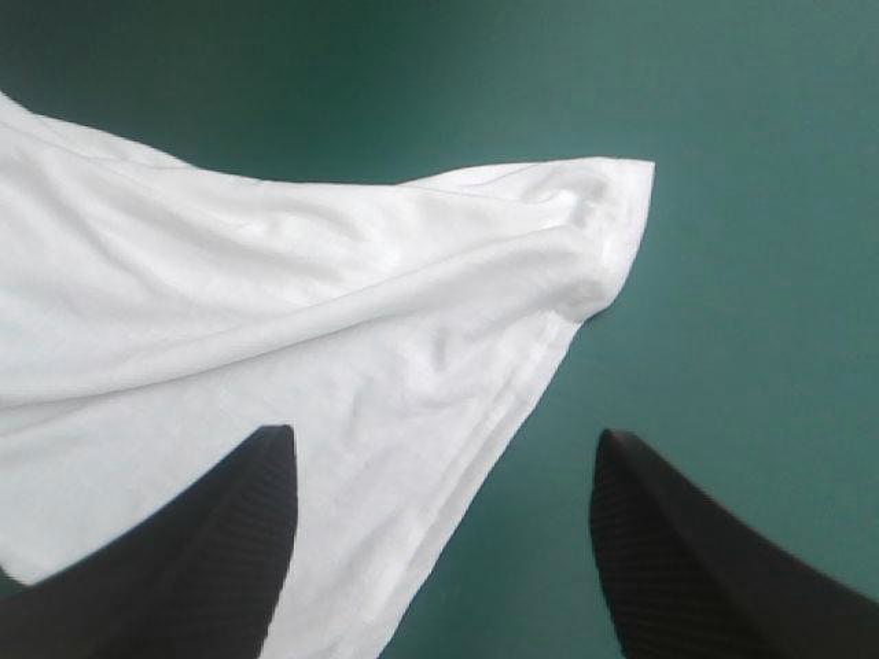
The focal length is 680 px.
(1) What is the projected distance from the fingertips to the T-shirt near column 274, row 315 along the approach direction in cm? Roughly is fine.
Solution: 23 cm.
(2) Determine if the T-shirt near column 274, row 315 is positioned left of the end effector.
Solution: Yes.
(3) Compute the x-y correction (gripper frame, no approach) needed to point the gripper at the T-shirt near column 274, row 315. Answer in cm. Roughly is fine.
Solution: Left 9 cm, then down 6 cm.
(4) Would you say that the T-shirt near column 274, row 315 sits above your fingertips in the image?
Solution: Yes.
